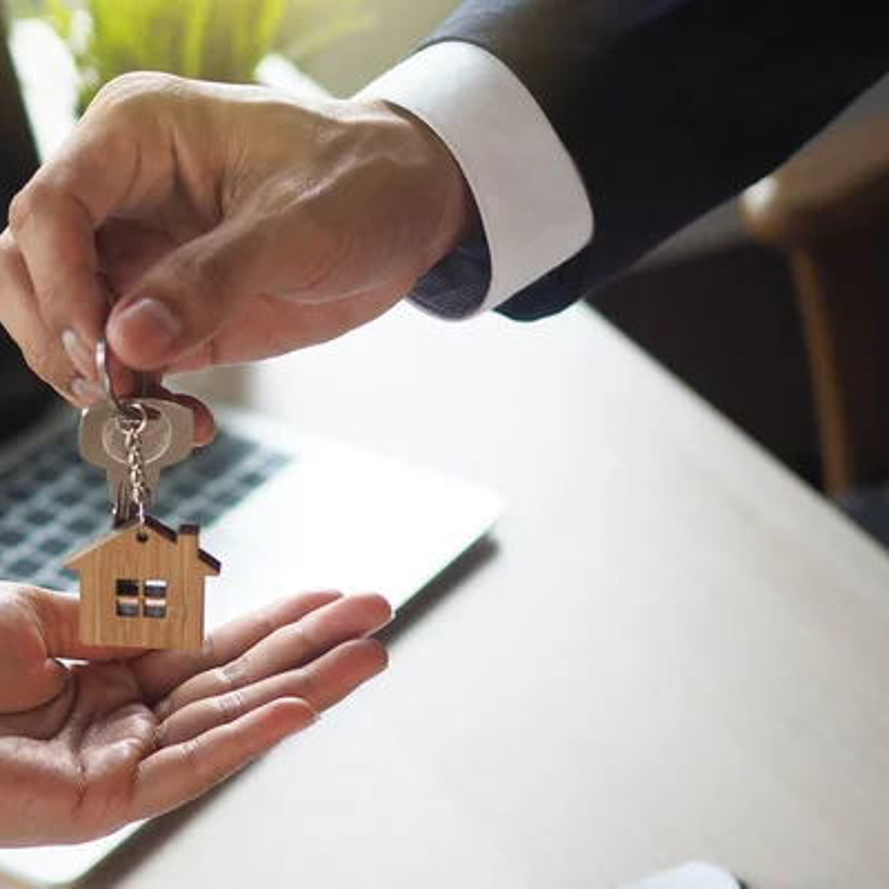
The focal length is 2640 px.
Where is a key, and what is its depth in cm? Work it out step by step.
Location: (152, 443)
Endpoints: (87, 461), (192, 418)
Span in pixels = sqrt((192 - 87)^2 + (461 - 418)^2) = 113 px
Real span ≈ 3.2 cm
Depth = focal length * real span / span in pixels = 2640 * 3.2 / 113 = 74.8 cm
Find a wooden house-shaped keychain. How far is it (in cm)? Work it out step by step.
Location: (143, 585)
Endpoints: (81, 598), (221, 570)
Span in pixels = sqrt((221 - 81)^2 + (598 - 570)^2) = 143 px
Real span ≈ 4.1 cm
Depth = focal length * real span / span in pixels = 2640 * 4.1 / 143 = 75.7 cm
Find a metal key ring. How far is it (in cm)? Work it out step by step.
Location: (112, 387)
Endpoints: (98, 338), (141, 423)
Span in pixels = sqrt((141 - 98)^2 + (423 - 338)^2) = 95 px
Real span ≈ 2.6 cm
Depth = focal length * real span / span in pixels = 2640 * 2.6 / 95 = 72.3 cm
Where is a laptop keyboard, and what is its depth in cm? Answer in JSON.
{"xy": [10, 536], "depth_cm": 95.3}
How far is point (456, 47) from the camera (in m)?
0.848
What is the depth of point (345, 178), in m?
0.786
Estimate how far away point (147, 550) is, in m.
0.754
